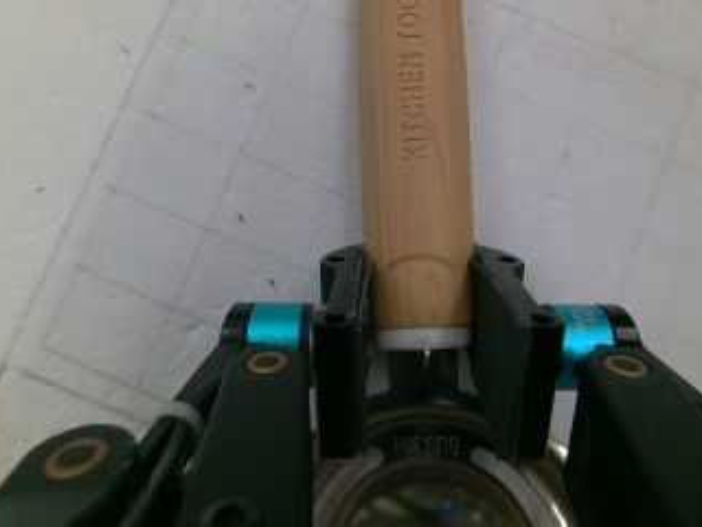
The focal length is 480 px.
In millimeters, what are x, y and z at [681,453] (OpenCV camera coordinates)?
(37, 21, 51)

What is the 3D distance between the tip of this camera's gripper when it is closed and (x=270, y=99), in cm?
5.8

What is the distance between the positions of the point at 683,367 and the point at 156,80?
143 mm

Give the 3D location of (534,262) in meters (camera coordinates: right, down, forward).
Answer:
(0.043, 0.000, 0.111)

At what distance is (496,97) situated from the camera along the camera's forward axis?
11.4cm

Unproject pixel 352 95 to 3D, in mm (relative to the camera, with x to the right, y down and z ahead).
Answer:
(0, -41, 115)

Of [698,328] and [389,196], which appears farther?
[698,328]

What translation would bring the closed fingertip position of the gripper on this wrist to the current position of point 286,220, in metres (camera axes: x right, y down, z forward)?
(-0.030, -0.017, 0.000)

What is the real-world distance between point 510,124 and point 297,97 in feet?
0.170

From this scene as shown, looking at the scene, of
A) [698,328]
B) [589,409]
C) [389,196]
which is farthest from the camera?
[698,328]

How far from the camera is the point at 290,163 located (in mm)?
114

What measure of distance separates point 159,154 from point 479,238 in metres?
0.079

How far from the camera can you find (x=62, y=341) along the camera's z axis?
11.3 centimetres

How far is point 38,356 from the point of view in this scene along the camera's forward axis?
112mm

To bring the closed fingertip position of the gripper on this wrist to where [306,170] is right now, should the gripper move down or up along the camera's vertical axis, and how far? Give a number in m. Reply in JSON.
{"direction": "up", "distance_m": 0.030}

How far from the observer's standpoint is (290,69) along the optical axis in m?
0.116

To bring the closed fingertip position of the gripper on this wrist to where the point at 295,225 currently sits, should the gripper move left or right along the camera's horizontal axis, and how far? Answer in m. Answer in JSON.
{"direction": "left", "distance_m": 0.027}

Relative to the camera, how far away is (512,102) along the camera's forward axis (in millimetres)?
114

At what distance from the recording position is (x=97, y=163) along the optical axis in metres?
0.115

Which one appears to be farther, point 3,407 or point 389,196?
point 3,407

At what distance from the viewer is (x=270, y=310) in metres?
0.081

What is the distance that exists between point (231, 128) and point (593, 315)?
0.290ft

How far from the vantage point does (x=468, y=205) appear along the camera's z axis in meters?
0.089

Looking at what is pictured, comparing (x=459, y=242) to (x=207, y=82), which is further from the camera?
(x=207, y=82)

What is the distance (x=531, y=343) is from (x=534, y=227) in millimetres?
50

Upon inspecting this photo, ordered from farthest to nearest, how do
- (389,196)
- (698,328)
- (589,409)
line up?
(698,328) → (389,196) → (589,409)

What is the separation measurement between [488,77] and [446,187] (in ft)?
0.149
